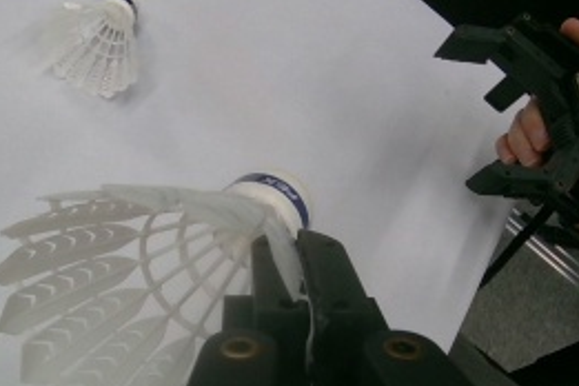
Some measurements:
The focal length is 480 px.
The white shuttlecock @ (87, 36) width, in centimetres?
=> 6 cm
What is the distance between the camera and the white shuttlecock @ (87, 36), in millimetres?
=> 344 mm
